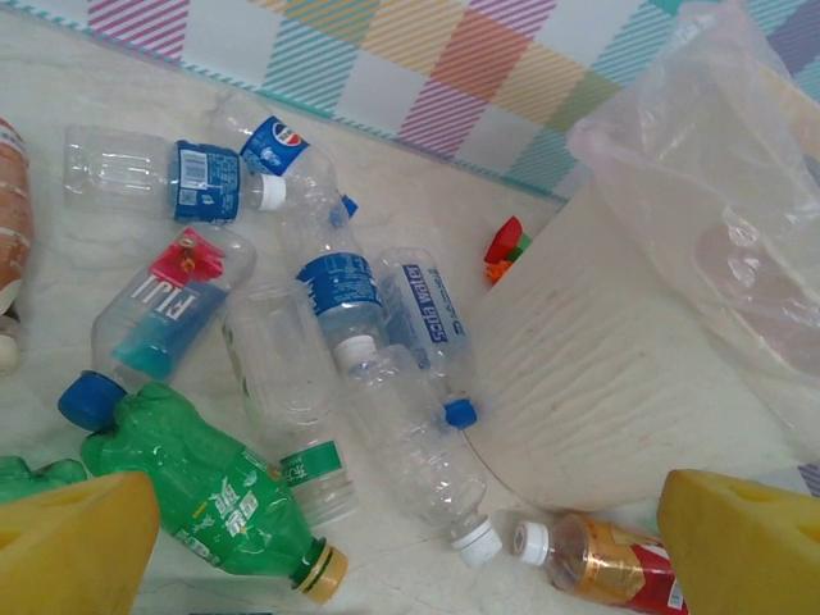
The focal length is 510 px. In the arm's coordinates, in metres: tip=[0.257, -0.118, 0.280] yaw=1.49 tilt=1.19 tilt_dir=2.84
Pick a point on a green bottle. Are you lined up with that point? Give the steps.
Green bottle: at (27, 477)
Where the gripper would land if lowered straight down: below the image
Error right in the image: about -0.094 m
Error up in the image: about 0.060 m
Image right, in the arm's axes = (cos(yaw), sin(yaw)) = (cos(1.49), sin(1.49)) = (0.081, 0.997)
Image up, in the arm's axes = (-sin(yaw), cos(yaw)) = (-0.997, 0.081)
Move = error right * image right + error up * image up = -0.094 * (0.081, 0.997) + 0.060 * (-0.997, 0.081) = (-0.067, -0.089) m
New position = tip + move = (0.257, -0.118) + (-0.067, -0.089) = (0.190, -0.207) m
Distance to move = sqrt((-0.067)^2 + (-0.089)^2) = 0.111 m
Lined up (within 0.02 m)? 0.111 >= 0.02, so no
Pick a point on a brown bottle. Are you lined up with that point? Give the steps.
Brown bottle: at (596, 565)
Where the gripper would land if lowered straight down: below the image
Error right in the image: about 0.269 m
Error up in the image: about 0.052 m
Image right, in the arm's axes = (cos(yaw), sin(yaw)) = (cos(1.49), sin(1.49)) = (0.081, 0.997)
Image up, in the arm's axes = (-sin(yaw), cos(yaw)) = (-0.997, 0.081)
Move = error right * image right + error up * image up = 0.269 * (0.081, 0.997) + 0.052 * (-0.997, 0.081) = (-0.030, 0.272) m
New position = tip + move = (0.257, -0.118) + (-0.030, 0.272) = (0.227, 0.154) m
Distance to move = sqrt((-0.030)^2 + 0.272^2) = 0.274 m
Lined up (within 0.02 m)? 0.274 >= 0.02, so no
